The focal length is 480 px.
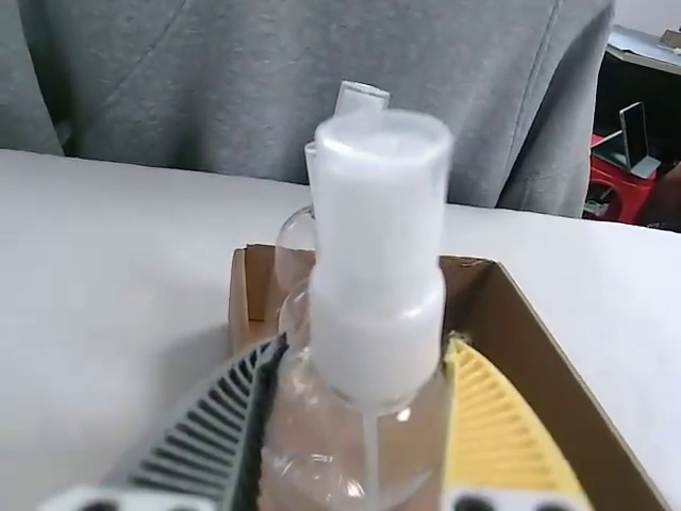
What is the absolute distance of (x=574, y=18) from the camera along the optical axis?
34.3cm

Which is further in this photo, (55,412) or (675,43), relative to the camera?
(675,43)

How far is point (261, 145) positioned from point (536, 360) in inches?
9.49

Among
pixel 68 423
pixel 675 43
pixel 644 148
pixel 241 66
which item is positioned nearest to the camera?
pixel 68 423

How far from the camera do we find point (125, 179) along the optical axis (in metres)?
0.362

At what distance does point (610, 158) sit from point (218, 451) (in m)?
1.503

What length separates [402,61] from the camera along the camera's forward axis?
334 mm

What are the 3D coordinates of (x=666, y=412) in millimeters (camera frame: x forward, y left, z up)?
(282, -191, -92)

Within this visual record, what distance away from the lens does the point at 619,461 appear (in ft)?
0.646

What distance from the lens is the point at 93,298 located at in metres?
0.268

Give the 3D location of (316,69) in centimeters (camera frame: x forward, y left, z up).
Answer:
(33.3, 1.8, 12.9)

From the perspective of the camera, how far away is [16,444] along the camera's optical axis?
7.87 inches

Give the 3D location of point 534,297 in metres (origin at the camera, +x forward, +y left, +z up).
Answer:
(0.344, -0.138, -0.029)

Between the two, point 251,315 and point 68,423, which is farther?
point 251,315

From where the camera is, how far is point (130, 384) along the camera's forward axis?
23.1 centimetres

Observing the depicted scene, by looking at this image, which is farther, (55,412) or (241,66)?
(241,66)

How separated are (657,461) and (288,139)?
0.306m

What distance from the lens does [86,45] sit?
31.8cm

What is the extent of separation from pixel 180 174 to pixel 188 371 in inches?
7.54

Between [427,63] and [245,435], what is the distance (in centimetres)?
31.0

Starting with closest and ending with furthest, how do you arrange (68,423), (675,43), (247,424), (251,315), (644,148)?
(247,424)
(68,423)
(251,315)
(644,148)
(675,43)

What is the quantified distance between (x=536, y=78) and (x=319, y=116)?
165 mm

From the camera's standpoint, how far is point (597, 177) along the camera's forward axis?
52.13 inches
